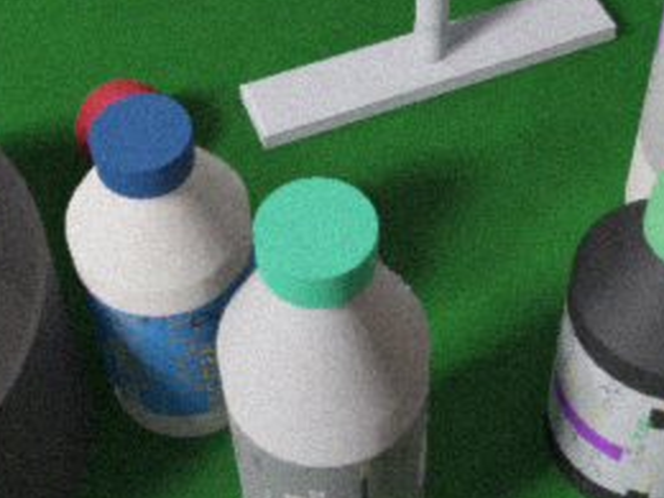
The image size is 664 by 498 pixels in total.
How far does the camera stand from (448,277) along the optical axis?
0.531m

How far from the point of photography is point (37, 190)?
1.843 feet

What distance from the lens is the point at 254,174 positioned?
56.3cm

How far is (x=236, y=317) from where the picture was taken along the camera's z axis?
1.205 ft

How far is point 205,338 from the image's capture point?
0.448 m

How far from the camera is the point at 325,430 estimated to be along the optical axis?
0.361 m

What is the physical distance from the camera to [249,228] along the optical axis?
0.436 meters

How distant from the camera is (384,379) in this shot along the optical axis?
0.359 m
